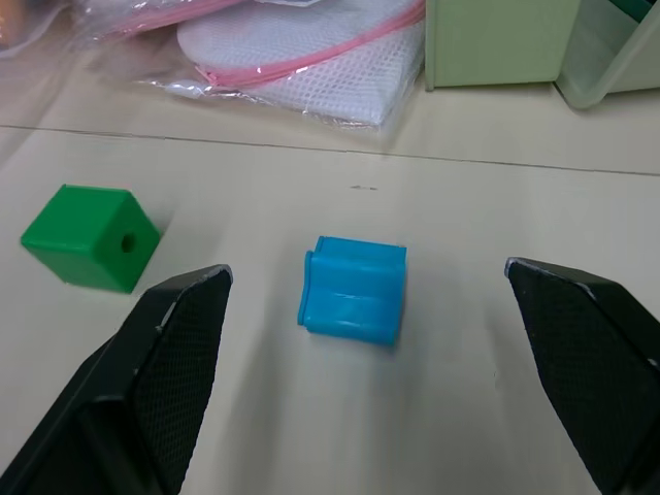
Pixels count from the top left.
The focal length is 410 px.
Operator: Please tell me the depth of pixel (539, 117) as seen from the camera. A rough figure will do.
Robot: around 8 in
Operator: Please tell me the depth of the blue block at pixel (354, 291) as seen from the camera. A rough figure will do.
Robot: around 5 in
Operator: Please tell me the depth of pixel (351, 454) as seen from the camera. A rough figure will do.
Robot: around 5 in
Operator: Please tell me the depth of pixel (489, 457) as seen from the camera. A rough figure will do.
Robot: around 4 in
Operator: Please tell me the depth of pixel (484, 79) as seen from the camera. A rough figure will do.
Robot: around 8 in
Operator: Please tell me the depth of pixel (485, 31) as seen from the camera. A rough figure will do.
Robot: around 8 in
